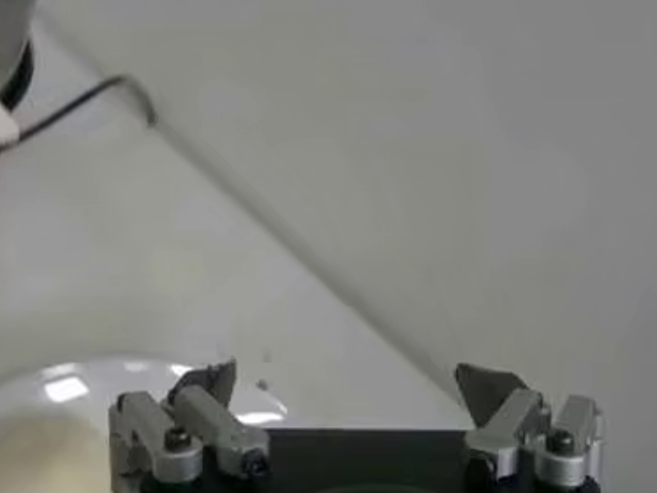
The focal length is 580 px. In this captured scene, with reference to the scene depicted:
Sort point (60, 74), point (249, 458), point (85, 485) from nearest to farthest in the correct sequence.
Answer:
1. point (249, 458)
2. point (85, 485)
3. point (60, 74)

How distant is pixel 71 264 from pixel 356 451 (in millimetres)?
310

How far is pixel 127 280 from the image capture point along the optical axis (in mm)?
413

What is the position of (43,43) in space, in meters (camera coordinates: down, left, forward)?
(-0.189, 0.265, 0.526)

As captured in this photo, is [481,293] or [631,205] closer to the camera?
[631,205]

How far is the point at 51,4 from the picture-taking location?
569 millimetres

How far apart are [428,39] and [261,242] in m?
0.218

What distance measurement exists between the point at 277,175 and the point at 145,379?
0.862 ft

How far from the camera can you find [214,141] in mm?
568

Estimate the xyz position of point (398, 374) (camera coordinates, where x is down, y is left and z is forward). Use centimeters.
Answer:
(10.8, -5.9, 49.1)

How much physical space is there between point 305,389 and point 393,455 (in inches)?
11.22

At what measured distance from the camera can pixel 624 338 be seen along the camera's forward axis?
0.458 meters

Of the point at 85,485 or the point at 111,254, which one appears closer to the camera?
the point at 85,485

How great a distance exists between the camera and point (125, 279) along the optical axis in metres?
0.414

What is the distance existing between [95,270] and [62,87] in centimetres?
19.8

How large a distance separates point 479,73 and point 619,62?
0.097 m

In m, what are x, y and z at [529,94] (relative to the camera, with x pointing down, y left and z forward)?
(-0.113, -0.149, 0.428)

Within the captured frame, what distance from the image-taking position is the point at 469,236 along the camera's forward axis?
1.642 feet

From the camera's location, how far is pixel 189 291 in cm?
43.6

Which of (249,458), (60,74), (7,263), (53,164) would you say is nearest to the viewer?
(249,458)

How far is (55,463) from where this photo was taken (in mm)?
311

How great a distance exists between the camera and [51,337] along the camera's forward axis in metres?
0.358

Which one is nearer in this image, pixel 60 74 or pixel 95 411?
pixel 95 411
